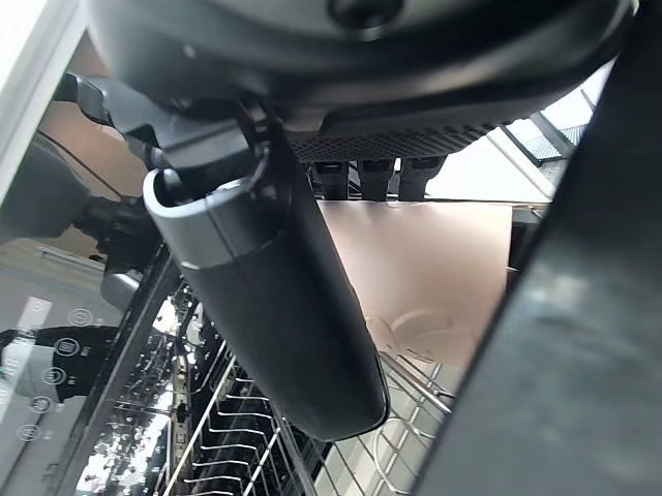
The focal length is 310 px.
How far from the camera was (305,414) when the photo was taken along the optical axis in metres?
0.081

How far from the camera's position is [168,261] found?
0.810ft

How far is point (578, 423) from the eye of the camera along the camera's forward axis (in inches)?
1.79

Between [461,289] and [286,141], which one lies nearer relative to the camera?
[286,141]

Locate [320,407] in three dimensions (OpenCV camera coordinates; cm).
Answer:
(-0.3, 3.9, 8.0)

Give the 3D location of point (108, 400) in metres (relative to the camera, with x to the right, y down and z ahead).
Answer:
(-0.175, 0.113, 0.245)

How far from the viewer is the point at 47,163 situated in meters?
0.192

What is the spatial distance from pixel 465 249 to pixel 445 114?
6.8 centimetres

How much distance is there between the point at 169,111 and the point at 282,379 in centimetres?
6.1

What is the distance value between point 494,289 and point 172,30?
112 mm

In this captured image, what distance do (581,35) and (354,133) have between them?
37 millimetres

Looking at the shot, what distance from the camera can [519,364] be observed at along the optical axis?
5.3cm

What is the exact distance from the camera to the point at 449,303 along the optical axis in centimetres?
11.5

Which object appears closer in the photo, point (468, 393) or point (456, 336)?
point (468, 393)

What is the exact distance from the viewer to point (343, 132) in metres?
0.062

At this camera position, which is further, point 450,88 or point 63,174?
point 63,174

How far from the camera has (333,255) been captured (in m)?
0.071

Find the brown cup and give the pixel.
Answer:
(434, 279)
